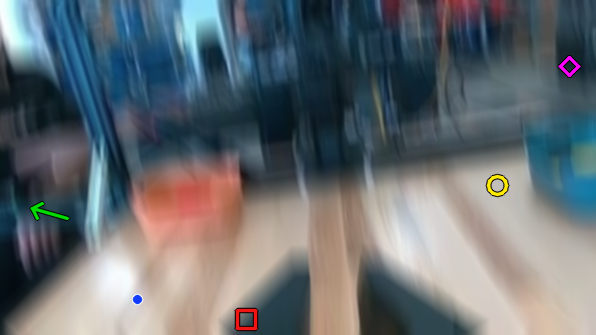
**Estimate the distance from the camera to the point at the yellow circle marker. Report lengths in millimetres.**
620

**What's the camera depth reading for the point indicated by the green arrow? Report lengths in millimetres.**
797

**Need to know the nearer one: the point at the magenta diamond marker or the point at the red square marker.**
point at the red square marker

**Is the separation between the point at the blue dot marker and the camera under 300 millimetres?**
Nope

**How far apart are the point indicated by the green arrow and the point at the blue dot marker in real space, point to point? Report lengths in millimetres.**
429

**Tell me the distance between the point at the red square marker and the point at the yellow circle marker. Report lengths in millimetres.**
612

